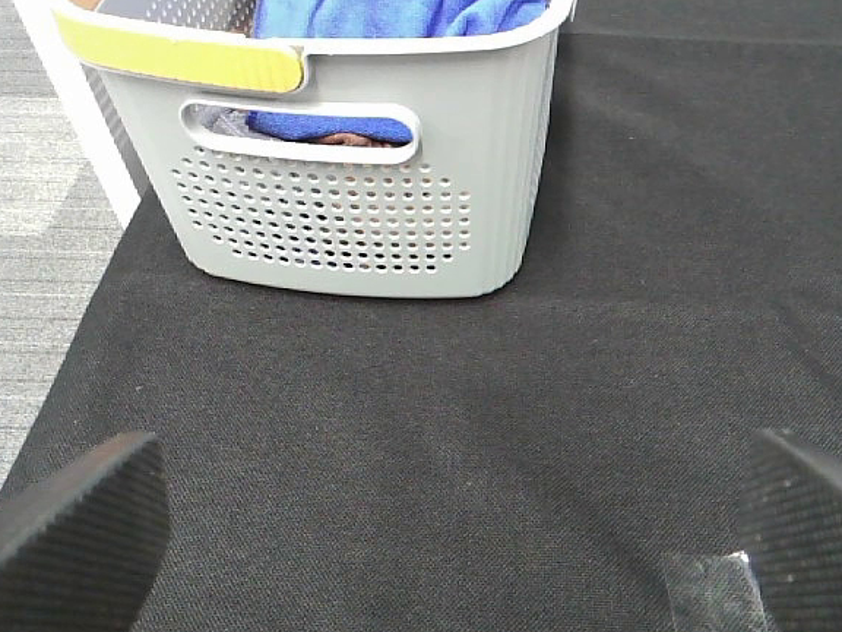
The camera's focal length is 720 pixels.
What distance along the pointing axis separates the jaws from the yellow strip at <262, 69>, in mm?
239 mm.
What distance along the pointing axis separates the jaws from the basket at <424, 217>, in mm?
291 mm.
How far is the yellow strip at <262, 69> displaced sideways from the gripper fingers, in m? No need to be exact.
Approximately 0.08 m left.
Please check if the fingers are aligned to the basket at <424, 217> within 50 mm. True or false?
True
